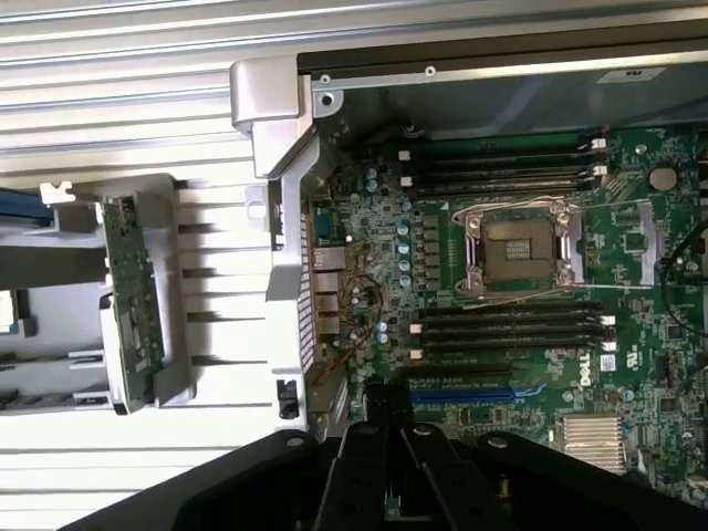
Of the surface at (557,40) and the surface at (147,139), the surface at (147,139) is lower.
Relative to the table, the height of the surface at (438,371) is 16 mm.
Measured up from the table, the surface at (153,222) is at 20 mm.
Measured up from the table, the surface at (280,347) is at 165 mm.
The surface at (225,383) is 0 mm above the table.
